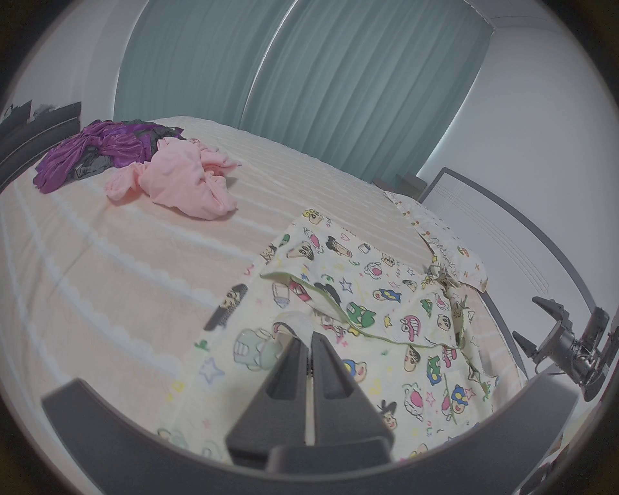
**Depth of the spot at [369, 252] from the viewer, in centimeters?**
That's 36.5 centimeters.

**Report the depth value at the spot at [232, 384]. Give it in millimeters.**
About 112 millimeters.

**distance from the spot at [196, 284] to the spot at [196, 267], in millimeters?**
24 millimeters

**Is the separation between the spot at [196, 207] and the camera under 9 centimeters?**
Nope.

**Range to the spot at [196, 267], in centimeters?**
Approximately 17.9 centimeters.

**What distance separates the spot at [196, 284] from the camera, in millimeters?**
Close to 165 millimeters.

